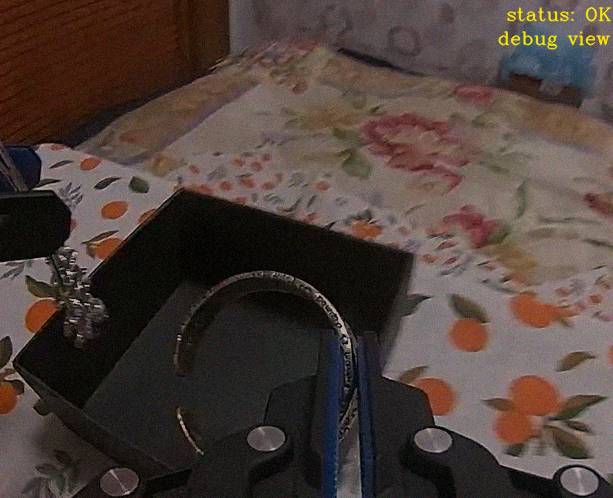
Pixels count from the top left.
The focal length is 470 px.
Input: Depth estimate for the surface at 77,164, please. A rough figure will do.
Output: 37 centimeters
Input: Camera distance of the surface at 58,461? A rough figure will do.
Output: 18 centimeters
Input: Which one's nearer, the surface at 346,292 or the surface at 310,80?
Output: the surface at 346,292
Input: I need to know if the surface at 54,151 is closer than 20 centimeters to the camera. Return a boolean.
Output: false
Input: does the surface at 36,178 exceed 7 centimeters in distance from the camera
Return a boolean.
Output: true
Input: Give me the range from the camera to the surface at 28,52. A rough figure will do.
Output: 79 centimeters
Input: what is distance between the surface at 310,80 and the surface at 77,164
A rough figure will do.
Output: 97 centimeters
